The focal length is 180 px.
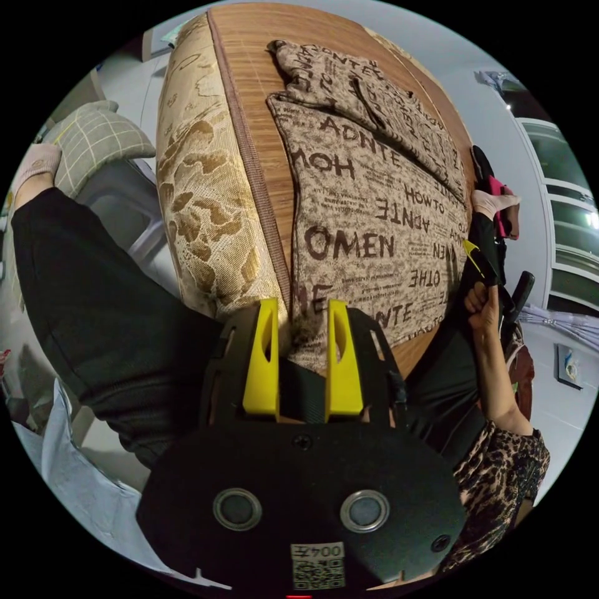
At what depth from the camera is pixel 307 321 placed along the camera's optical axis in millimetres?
245

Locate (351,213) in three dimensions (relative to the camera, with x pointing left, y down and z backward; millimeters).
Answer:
(-77, -140, -242)

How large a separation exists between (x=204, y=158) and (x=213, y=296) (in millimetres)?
188

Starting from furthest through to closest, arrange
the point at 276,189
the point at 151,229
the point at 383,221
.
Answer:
1. the point at 151,229
2. the point at 383,221
3. the point at 276,189

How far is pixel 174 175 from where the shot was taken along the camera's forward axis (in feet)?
0.559

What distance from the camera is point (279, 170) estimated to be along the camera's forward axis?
19.1 centimetres

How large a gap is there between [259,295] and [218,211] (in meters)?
0.121

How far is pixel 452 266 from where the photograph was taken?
451mm

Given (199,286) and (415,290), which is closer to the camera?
(199,286)

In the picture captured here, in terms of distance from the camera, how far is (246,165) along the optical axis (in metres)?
0.174

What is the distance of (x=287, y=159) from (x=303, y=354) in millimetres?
276

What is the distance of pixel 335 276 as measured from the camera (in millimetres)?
250

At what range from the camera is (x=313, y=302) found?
0.243 meters

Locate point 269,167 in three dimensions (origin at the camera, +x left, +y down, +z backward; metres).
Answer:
(0.041, -0.178, -0.186)

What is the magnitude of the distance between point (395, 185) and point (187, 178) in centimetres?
37.0

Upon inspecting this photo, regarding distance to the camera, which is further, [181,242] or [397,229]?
[397,229]

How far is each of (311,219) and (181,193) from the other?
18.3cm

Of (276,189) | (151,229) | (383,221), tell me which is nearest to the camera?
(276,189)

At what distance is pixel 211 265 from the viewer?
0.205 meters

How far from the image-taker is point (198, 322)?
18.3cm

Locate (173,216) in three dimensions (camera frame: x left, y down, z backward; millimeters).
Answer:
(185, -127, -194)

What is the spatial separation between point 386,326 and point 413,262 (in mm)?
156
